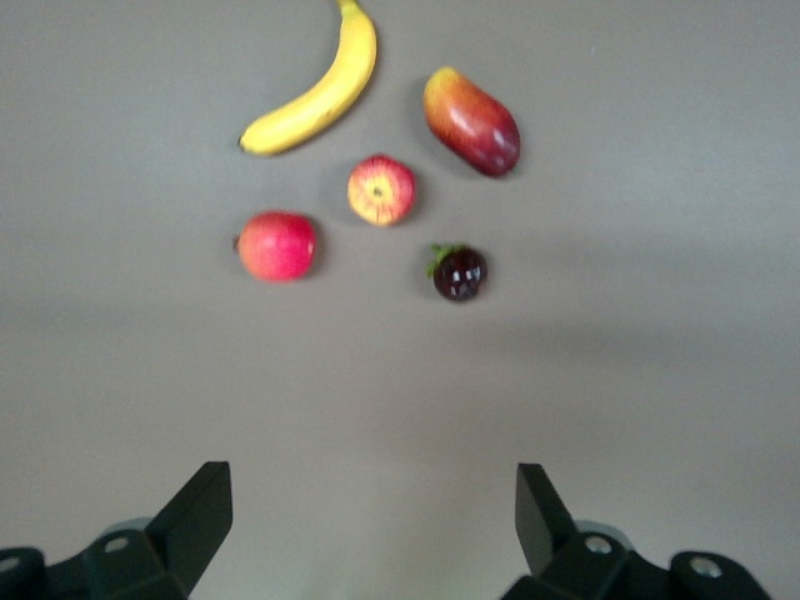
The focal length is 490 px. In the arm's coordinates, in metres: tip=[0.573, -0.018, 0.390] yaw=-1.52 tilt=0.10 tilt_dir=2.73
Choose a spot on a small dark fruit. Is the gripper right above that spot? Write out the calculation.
Small dark fruit: pixel (459, 270)
Spot straight below the gripper: (411, 296)
Error right in the image ~ 0.052 m
Error up in the image ~ 0.035 m
Image right, in the arm's axes = (cos(yaw), sin(yaw)) = (cos(-1.52), sin(-1.52)) = (0.051, -0.999)
Image up, in the arm's axes = (-sin(yaw), cos(yaw)) = (0.999, 0.051)
Move = error right * image right + error up * image up = 0.052 * (0.051, -0.999) + 0.035 * (0.999, 0.051) = (0.038, -0.050) m
Goal = tip + move = (0.573, -0.018) + (0.038, -0.050) = (0.611, -0.068) m
Length of the move = sqrt(0.038**2 + (-0.050)**2) = 0.063 m
Lined up (within 0.02 m)? 0.063 >= 0.02, so no
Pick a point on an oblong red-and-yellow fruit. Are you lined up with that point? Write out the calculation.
Oblong red-and-yellow fruit: pixel (470, 121)
Spot straight below the gripper: (411, 296)
Error right in the image ~ 0.062 m
Error up in the image ~ 0.180 m
Image right, in the arm's axes = (cos(yaw), sin(yaw)) = (cos(-1.52), sin(-1.52)) = (0.051, -0.999)
Image up, in the arm's axes = (-sin(yaw), cos(yaw)) = (0.999, 0.051)
Move = error right * image right + error up * image up = 0.062 * (0.051, -0.999) + 0.180 * (0.999, 0.051) = (0.183, -0.053) m
Goal = tip + move = (0.573, -0.018) + (0.183, -0.053) = (0.756, -0.071) m
Length of the move = sqrt(0.183**2 + (-0.053)**2) = 0.191 m
Lined up (within 0.02 m)? 0.191 >= 0.02, so no
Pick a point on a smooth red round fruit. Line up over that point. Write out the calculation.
Smooth red round fruit: pixel (275, 246)
Spot straight below the gripper: (411, 296)
Error right in the image ~ -0.134 m
Error up in the image ~ 0.063 m
Image right, in the arm's axes = (cos(yaw), sin(yaw)) = (cos(-1.52), sin(-1.52)) = (0.051, -0.999)
Image up, in the arm's axes = (-sin(yaw), cos(yaw)) = (0.999, 0.051)
Move = error right * image right + error up * image up = -0.134 * (0.051, -0.999) + 0.063 * (0.999, 0.051) = (0.056, 0.137) m
Goal = tip + move = (0.573, -0.018) + (0.056, 0.137) = (0.629, 0.119) m
Length of the move = sqrt(0.056**2 + 0.137**2) = 0.148 m
Lined up before moving (within 0.02 m)? 0.148 >= 0.02, so no
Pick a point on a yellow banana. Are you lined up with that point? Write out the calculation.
Yellow banana: pixel (313, 100)
Spot straight below the gripper: (411, 296)
Error right in the image ~ -0.095 m
Error up in the image ~ 0.208 m
Image right, in the arm's axes = (cos(yaw), sin(yaw)) = (cos(-1.52), sin(-1.52)) = (0.051, -0.999)
Image up, in the arm's axes = (-sin(yaw), cos(yaw)) = (0.999, 0.051)
Move = error right * image right + error up * image up = -0.095 * (0.051, -0.999) + 0.208 * (0.999, 0.051) = (0.203, 0.106) m
Goal = tip + move = (0.573, -0.018) + (0.203, 0.106) = (0.776, 0.088) m
Length of the move = sqrt(0.203**2 + 0.106**2) = 0.229 m
Lined up (within 0.02 m)? 0.229 >= 0.02, so no
